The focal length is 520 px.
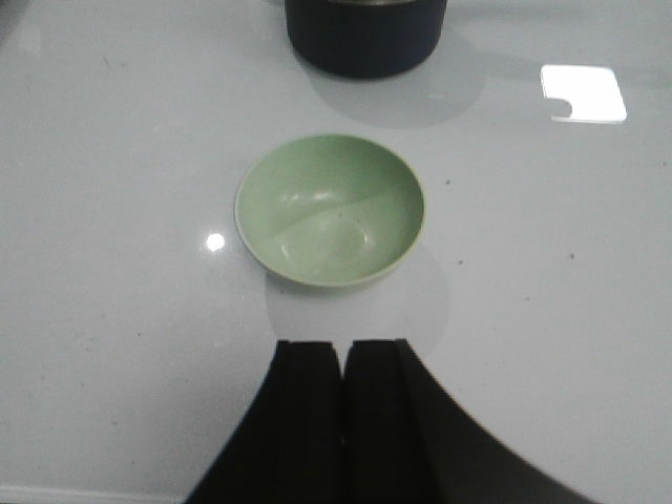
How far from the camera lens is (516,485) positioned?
0.071 metres

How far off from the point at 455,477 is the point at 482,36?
22.27 inches

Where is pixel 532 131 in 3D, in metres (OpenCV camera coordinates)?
(0.186, -0.100, 0.483)

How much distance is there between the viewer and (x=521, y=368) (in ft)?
1.187

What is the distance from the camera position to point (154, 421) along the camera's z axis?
340 mm

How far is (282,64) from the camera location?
53.0cm

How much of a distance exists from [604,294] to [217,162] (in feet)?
1.089

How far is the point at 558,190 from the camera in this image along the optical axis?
17.56 inches

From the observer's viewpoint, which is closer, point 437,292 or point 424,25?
point 437,292

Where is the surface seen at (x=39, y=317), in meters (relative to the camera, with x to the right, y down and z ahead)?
(-0.212, 0.056, 0.377)

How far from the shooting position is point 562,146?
0.474 meters

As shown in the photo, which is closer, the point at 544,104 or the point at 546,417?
the point at 546,417

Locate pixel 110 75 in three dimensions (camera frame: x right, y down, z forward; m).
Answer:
(-0.219, -0.163, 0.516)

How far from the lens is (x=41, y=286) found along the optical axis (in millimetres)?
390

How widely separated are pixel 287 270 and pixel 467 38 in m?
0.337

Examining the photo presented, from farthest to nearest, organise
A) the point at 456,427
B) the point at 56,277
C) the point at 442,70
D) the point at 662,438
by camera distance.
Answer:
1. the point at 442,70
2. the point at 56,277
3. the point at 662,438
4. the point at 456,427

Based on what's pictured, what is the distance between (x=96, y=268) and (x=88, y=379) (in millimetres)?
87

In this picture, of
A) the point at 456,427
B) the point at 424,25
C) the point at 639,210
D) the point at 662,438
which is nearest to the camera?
the point at 456,427

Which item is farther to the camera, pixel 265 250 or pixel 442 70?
pixel 442 70

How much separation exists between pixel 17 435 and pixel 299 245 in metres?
0.228

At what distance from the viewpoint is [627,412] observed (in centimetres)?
34.7

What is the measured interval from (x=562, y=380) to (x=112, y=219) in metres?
0.361

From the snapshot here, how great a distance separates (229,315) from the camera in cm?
38.0
